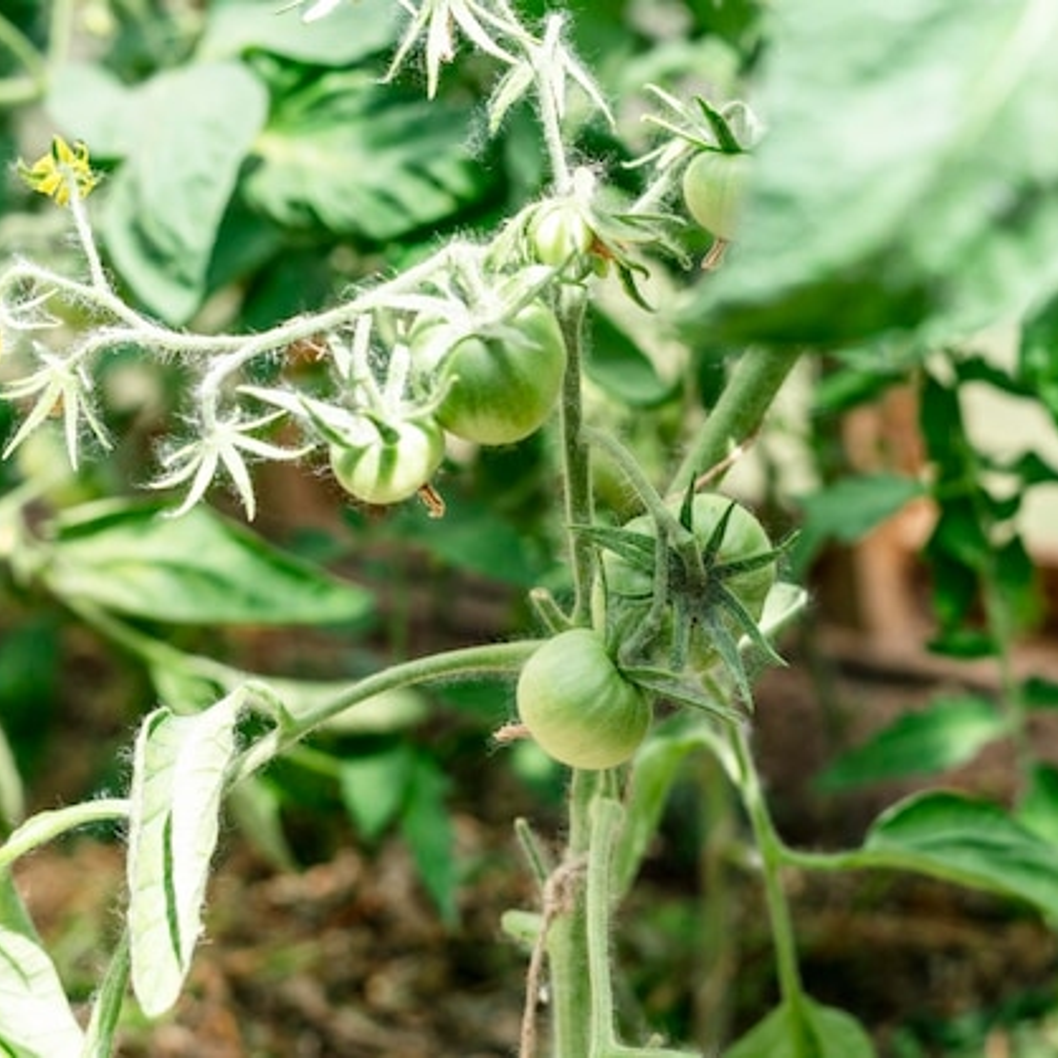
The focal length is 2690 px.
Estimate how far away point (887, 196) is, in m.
0.386
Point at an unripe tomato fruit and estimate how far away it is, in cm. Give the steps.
Location: (497, 375)
Endpoints: (441, 401), (563, 360)
Span in the image = sqrt((563 - 441)**2 + (401 - 360)**2) = 129 px
Real span ~ 2.5 cm
Depth = focal length * real span / span in the image = 2690 * 2.5 / 129 = 52.1 cm
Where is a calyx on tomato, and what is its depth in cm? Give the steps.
Location: (692, 583)
Endpoints: (593, 530), (780, 661)
Span in the image = sqrt((780 - 593)**2 + (661 - 530)**2) = 228 px
Real span ~ 4.6 cm
Depth = focal length * real span / span in the image = 2690 * 4.6 / 228 = 54.3 cm
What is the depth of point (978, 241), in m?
0.389
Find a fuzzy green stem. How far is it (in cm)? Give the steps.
Location: (378, 687)
Endpoints: (231, 770), (540, 641)
Span in the image = sqrt((540 - 231)**2 + (770 - 641)**2) = 335 px
Real span ~ 7.0 cm
Depth = focal length * real span / span in the image = 2690 * 7.0 / 335 = 56.2 cm
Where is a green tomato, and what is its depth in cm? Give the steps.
Location: (697, 585)
Endpoints: (621, 603), (768, 537)
Span in the image = sqrt((768 - 621)**2 + (603 - 537)**2) = 161 px
Real span ~ 3.3 cm
Depth = focal length * real span / span in the image = 2690 * 3.3 / 161 = 55.1 cm
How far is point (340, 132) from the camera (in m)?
0.754
